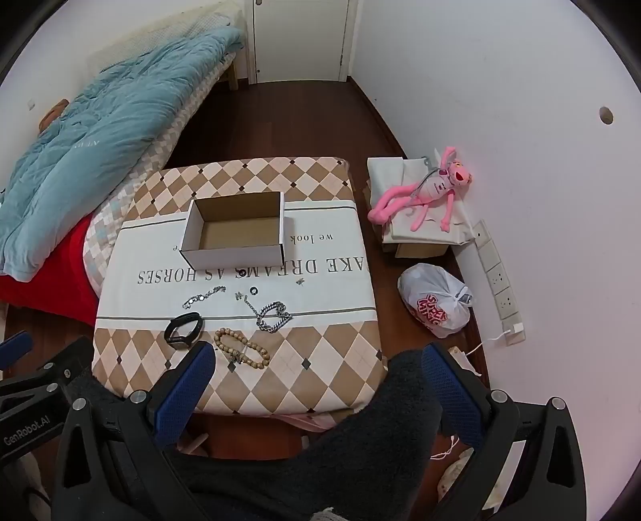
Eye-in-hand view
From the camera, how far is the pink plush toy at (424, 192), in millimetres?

About 847mm

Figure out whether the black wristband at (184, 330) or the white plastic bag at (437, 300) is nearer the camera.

The black wristband

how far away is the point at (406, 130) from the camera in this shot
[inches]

About 44.8in

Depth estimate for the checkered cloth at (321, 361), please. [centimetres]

About 37.5cm

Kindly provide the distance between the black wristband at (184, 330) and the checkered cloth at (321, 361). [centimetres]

About 24.2cm

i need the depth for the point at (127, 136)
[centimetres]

About 45.4cm

